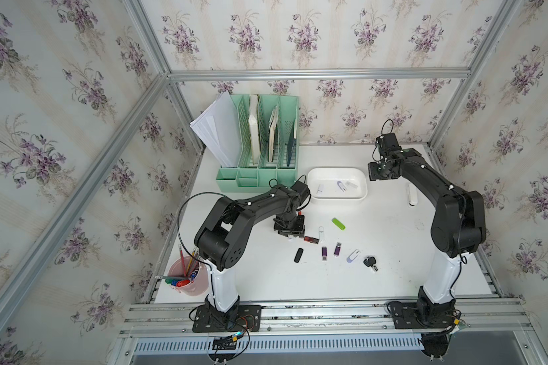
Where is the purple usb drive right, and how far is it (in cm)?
(337, 253), 88.0 cm
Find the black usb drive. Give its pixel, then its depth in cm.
(298, 254), 87.4 cm
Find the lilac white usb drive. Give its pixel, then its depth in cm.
(351, 257), 86.7 cm
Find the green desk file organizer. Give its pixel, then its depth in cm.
(268, 131), 101.4 cm
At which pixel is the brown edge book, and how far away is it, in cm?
(274, 119), 102.7 cm
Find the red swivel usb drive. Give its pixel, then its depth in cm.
(310, 240), 90.7 cm
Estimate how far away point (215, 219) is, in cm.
51.8
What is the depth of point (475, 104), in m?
0.977
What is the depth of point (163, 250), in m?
0.935
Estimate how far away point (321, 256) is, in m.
0.870
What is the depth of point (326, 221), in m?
0.956
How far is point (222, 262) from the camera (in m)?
0.493
